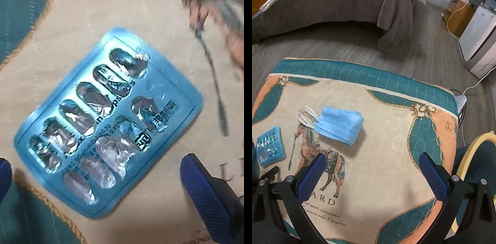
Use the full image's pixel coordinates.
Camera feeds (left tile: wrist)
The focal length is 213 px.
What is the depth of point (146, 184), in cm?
11.0
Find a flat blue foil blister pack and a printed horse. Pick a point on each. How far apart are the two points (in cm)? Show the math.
Flat blue foil blister pack: pixel (109, 122), depth ≈ 10.9 cm
Printed horse: pixel (239, 44), depth ≈ 11.9 cm
Gap across the image ≈ 10.4 cm
Depth gap = 11.9 - 10.9 = 1.0 cm
Total distance = √(gap across the image² + depth gap²) = √(10.4² + 1.0²) = 10.4 cm
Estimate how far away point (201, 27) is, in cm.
12.2
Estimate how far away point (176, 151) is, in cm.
11.2
